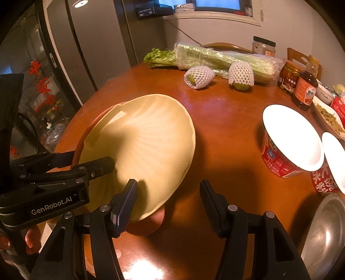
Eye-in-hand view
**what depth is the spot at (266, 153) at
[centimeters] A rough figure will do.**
14 centimetres

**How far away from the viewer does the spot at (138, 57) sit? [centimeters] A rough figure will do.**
77 centimetres

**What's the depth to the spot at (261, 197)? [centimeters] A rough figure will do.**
12 centimetres

